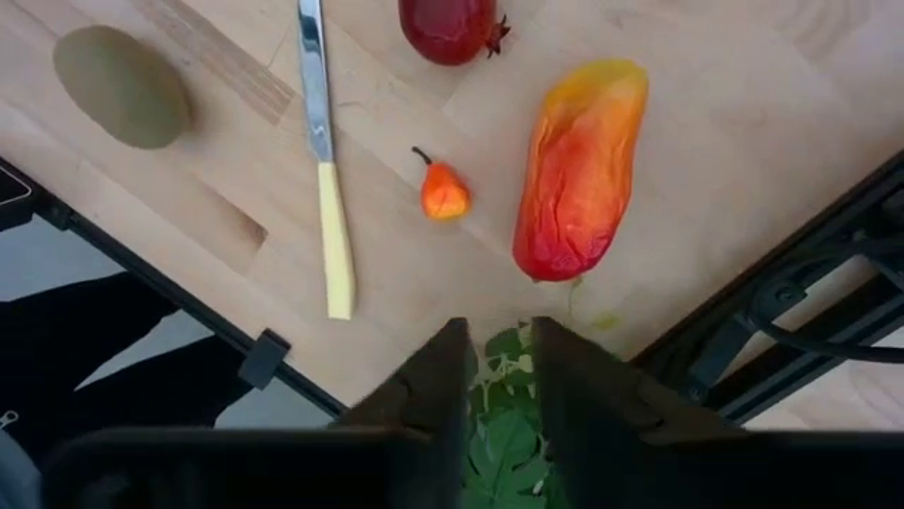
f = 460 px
For a person standing opposite the camera and facing it, which side of the brown-green kiwi is the dark red pomegranate on from their point of view, right or left?
left
If you convert top-origin pixel y to y-up coordinates using y' = height - y, which has the smaller y', the long red-orange oval toy fruit located at x=575, y=197 or the dark red pomegranate?
the long red-orange oval toy fruit
Reading the camera's view from left to right, is the gripper reached after the brown-green kiwi?
yes
In a top-to-bottom list of what's in the photo, would the long red-orange oval toy fruit located at x=575, y=197 be placed after the brown-green kiwi?
yes
